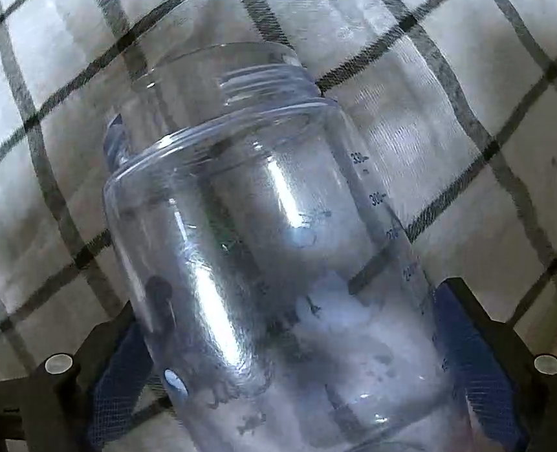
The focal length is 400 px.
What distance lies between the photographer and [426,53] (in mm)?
135

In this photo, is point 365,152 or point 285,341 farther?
point 365,152

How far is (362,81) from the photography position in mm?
135

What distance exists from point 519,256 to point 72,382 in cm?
15.2

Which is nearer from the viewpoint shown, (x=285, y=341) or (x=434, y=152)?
(x=285, y=341)

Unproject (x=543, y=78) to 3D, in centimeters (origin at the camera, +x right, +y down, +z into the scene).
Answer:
(11.3, -6.0, 13.4)

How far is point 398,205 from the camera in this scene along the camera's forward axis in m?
0.135

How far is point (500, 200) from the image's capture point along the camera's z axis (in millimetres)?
134

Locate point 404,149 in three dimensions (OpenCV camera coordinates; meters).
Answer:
(0.045, -0.027, 0.135)

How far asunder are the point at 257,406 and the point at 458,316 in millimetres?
54

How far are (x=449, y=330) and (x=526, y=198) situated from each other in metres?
0.074

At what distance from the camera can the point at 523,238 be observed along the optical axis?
0.134m

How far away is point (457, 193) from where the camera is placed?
0.135 m

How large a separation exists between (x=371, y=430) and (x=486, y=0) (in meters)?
0.168

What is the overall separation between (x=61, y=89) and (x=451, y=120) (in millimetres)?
154

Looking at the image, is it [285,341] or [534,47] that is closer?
[285,341]

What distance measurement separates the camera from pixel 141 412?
13.7 centimetres

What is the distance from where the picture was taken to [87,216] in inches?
5.41

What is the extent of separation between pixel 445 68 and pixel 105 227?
142 mm

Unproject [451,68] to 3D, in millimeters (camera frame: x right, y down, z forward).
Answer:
(67, -60, 135)

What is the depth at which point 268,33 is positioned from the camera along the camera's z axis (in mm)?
136
